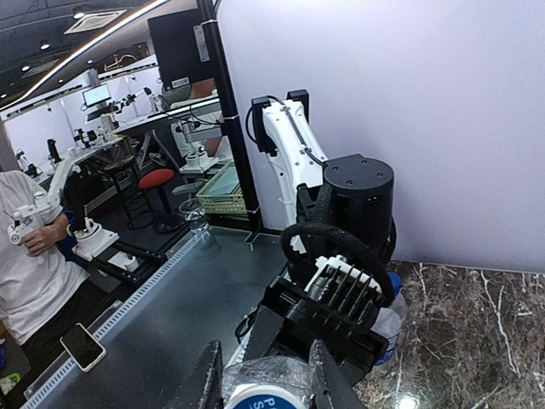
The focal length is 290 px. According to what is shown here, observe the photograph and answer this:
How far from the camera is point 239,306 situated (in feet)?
2.110

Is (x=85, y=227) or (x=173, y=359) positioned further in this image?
(x=85, y=227)

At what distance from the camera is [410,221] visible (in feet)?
2.113

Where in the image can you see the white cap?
(260, 399)

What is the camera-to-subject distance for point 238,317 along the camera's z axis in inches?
24.19

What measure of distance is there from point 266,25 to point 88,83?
307.2 cm

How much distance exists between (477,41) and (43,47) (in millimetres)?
5262

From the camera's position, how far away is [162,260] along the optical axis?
0.839 m

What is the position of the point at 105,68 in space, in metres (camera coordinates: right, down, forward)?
(-2.426, -2.080, 3.659)

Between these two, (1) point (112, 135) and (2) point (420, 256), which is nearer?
(2) point (420, 256)

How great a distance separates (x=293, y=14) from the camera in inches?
20.65

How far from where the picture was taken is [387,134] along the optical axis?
0.572 m

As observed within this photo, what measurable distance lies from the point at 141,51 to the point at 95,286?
4.105 metres

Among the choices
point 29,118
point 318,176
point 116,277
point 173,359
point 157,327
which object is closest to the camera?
point 318,176

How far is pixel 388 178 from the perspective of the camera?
0.210 metres

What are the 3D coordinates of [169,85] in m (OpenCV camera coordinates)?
(-0.277, -0.347, 0.769)

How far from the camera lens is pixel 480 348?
1.312 feet

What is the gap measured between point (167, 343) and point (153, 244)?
1895mm
